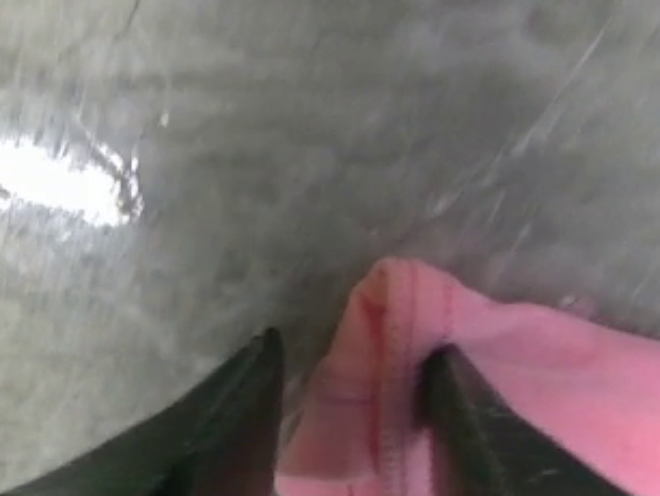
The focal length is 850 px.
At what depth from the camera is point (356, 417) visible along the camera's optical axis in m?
0.155

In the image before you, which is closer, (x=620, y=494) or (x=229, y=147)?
(x=620, y=494)

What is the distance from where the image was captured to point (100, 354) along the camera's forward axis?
15.5cm

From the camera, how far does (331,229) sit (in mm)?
148

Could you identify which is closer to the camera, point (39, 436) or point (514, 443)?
point (514, 443)

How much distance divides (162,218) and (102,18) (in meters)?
0.034

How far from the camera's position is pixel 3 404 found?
6.18 inches

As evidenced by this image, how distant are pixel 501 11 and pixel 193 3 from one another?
0.049 m

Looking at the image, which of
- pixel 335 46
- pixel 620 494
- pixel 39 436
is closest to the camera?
pixel 620 494

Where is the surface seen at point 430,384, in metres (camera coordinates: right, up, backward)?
(0.017, -0.023, -0.143)

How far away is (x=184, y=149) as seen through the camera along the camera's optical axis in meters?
0.141

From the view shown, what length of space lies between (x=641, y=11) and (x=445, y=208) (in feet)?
0.152

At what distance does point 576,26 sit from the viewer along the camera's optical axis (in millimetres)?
137

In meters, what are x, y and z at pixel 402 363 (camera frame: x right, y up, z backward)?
(0.013, -0.020, -0.149)

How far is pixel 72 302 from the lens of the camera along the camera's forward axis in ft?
0.492

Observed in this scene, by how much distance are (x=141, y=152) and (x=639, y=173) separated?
8.7cm

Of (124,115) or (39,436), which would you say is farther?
(39,436)

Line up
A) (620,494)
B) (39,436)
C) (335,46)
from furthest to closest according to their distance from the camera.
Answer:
(39,436) → (335,46) → (620,494)

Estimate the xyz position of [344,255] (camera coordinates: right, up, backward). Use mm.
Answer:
(3, -1, -151)

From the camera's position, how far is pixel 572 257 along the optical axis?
15.5cm

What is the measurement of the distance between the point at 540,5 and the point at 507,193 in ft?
0.107

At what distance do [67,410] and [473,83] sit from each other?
94 mm

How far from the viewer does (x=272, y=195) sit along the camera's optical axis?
145 mm
